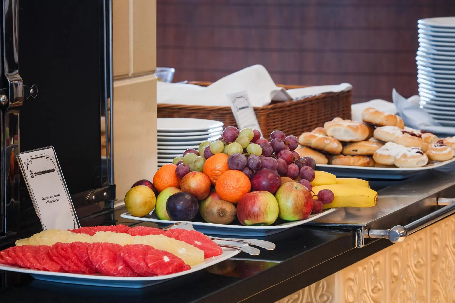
1. Give an estimate of the overall length of the fruit platter @ (244,188). Give it in metres. Tell me briefly.
Approximately 0.43 m.
2. Give an estimate of the overall length of the printed sign card @ (48,189). Give it in metres. Tell me briefly.
Approximately 0.14 m.
3. Give an estimate of the overall length of the white serving platter @ (231,226). Give it in metres. Tell me briefly.
Approximately 0.37 m.
4. Tell me the distance between the camera and the printed sign card @ (48,189). Give it in metres. Tell me briefly.
1.63 m or so.
